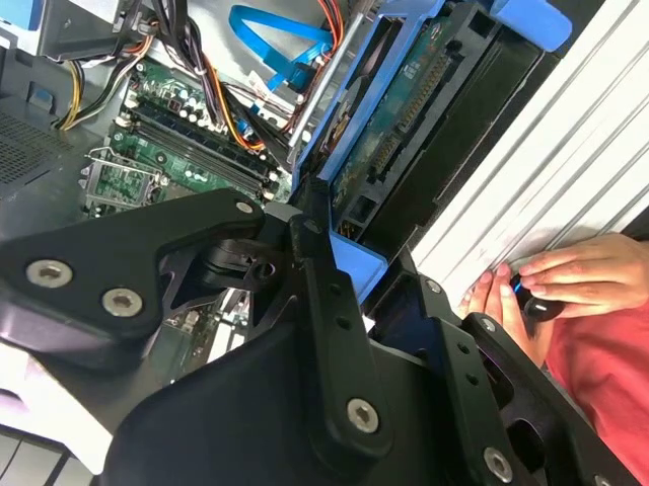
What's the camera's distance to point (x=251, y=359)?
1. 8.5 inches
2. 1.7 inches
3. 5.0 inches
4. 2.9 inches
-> 4. 2.9 inches
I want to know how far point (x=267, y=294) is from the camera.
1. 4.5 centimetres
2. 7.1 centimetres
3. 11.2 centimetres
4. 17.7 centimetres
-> 3. 11.2 centimetres
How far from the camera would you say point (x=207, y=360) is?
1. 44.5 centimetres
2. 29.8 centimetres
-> 1. 44.5 centimetres
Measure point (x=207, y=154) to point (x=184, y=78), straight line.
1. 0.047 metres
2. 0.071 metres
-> 2. 0.071 metres
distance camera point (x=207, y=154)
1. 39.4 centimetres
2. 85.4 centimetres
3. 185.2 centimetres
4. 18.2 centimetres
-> 1. 39.4 centimetres
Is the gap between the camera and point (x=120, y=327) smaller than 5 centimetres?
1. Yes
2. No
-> 2. No
